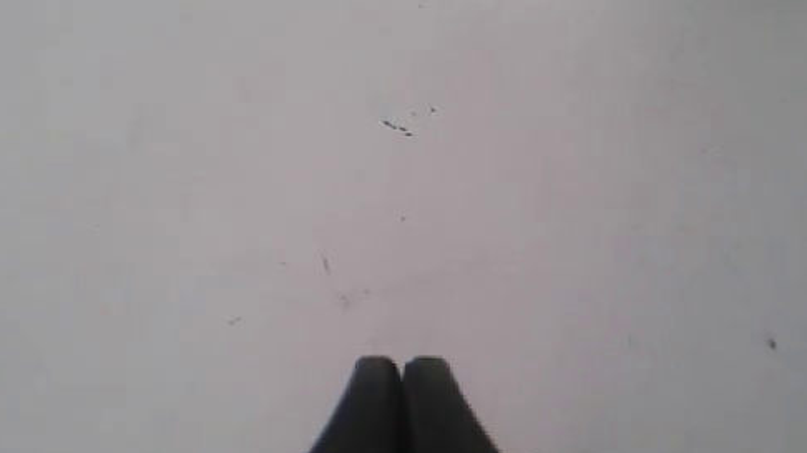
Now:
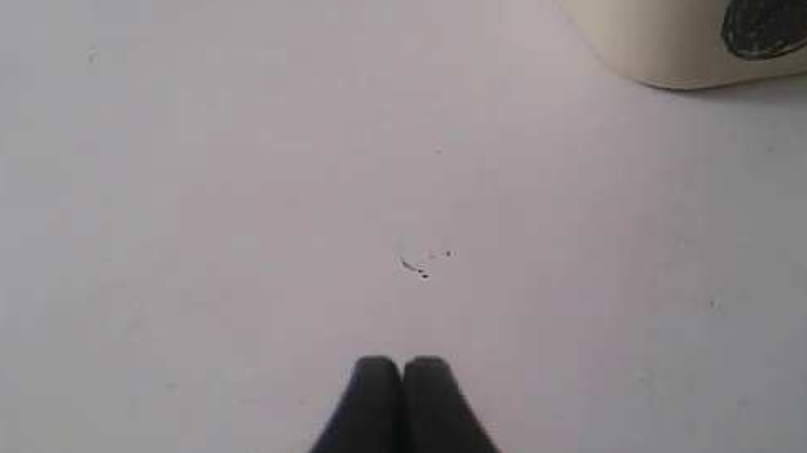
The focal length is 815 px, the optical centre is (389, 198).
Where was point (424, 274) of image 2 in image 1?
[407, 132]
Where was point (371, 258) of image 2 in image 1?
[350, 118]
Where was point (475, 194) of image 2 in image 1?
[459, 49]
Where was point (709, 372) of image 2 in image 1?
[702, 218]
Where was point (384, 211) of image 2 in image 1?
[363, 71]
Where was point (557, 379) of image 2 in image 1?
[544, 231]
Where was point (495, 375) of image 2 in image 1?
[481, 231]
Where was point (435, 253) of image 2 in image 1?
[418, 111]
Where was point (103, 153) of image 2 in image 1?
[64, 21]
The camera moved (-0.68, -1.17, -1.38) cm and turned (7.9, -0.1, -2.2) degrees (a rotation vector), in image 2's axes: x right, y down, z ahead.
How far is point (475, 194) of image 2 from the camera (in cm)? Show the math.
Same point in image 1: (459, 49)
Lens distortion: small
Without the rotation = (459, 49) rotated by (-7.9, 0.1, 2.2) degrees = (463, 166)
Parallax in y = 166 − 194 = -28 px
Pixels from centre = 166 − 198 = -32 px
Depth = (focal length × move down − pixels from centre × move ahead) ÷ parallax = (815 × (-1.17) − (-32) × (-1.38)) ÷ (-28) = (-953.55 − 44.16) ÷ (-28) = -997.71 ÷ (-28) = 35.6 cm
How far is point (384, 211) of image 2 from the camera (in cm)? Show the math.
Same point in image 1: (363, 71)
Lens distortion: small
Without the rotation = (363, 71) rotated by (-7.9, 0.1, 2.2) degrees = (367, 183)
Parallax in y = 183 − 211 = -28 px
Pixels from centre = 183 − 198 = -15 px
Depth = (focal length × move down − pixels from centre × move ahead) ÷ parallax = (815 × (-1.17) − (-15) × (-1.38)) ÷ (-28) = (-953.55 − 20.7) ÷ (-28) = -974.25 ÷ (-28) = 34.8 cm
